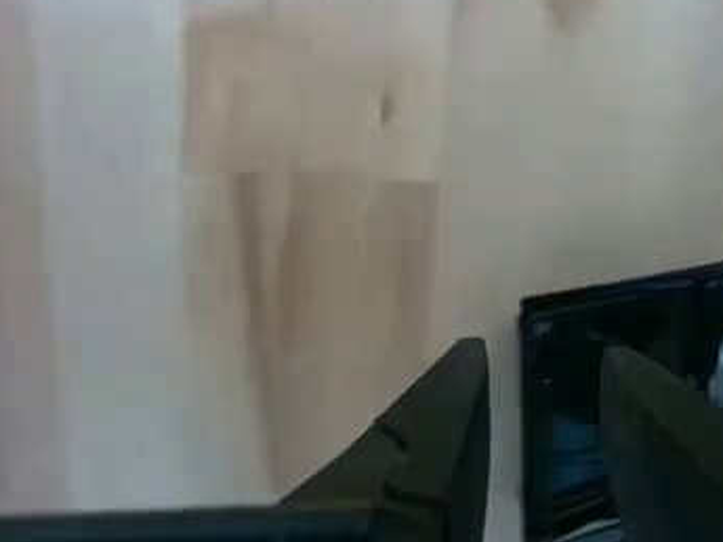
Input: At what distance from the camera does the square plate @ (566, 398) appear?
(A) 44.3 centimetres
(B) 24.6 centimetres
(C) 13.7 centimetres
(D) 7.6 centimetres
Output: C
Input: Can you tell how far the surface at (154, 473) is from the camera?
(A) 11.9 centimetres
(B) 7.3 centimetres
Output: A
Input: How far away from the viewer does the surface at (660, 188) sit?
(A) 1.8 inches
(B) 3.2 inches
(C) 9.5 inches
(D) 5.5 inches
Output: D
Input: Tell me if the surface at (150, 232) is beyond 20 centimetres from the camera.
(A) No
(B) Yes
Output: A
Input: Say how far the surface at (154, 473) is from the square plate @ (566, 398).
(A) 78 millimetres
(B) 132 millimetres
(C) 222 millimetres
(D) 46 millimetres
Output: A
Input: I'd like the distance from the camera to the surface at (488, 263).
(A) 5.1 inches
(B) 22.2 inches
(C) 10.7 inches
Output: A
